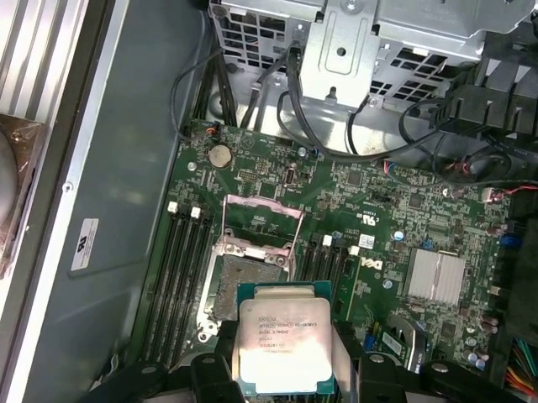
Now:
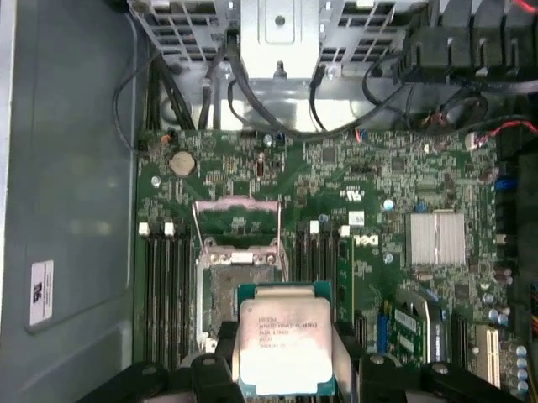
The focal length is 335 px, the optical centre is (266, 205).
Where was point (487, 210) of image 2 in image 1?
[488, 261]
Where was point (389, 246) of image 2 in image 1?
[391, 273]
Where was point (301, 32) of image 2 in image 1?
[358, 66]
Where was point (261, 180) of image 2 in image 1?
[288, 187]
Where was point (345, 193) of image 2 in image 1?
[361, 216]
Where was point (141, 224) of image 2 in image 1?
[171, 203]
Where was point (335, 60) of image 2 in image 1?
[379, 93]
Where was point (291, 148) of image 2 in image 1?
[321, 164]
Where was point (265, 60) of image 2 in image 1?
[320, 83]
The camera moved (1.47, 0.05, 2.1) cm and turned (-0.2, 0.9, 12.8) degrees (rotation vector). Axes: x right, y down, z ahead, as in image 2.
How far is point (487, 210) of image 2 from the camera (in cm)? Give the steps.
Same point in image 1: (488, 261)
Lens distortion: small
Corrected for the turn = (488, 261) rotated by (0.2, -0.9, -12.8) degrees = (487, 210)
Shift in x = 487 - 487 = 0 px, too small to triangulate
Depth by eye: about 27.7 cm
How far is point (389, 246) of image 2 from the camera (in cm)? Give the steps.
Same point in image 1: (391, 273)
Lens distortion: small
Corrected for the turn = (391, 273) rotated by (0.2, -0.9, -12.8) degrees = (397, 243)
Shift in x = 397 - 389 = 8 px, too small to triangulate
Depth by eye: about 27.6 cm
